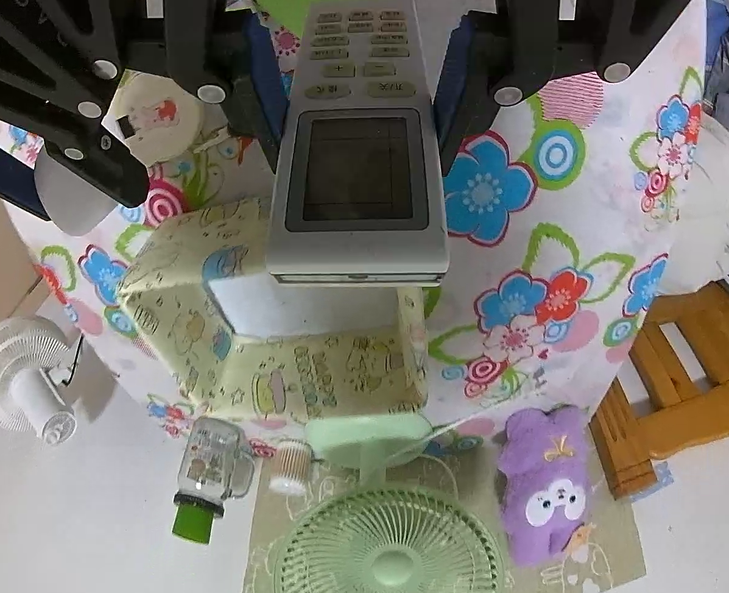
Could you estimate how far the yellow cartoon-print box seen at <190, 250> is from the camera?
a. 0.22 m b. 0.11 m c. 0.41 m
a
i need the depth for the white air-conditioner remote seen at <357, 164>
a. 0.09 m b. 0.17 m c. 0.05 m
a
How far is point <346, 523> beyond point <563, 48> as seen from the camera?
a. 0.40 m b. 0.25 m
b
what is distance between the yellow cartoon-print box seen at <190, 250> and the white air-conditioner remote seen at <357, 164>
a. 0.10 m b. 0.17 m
b
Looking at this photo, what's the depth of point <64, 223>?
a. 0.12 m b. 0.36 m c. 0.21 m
a
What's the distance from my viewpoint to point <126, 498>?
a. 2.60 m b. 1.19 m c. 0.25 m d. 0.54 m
d
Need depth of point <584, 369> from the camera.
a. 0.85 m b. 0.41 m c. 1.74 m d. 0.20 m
b
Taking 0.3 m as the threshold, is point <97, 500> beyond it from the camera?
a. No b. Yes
b
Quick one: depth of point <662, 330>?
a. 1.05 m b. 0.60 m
b
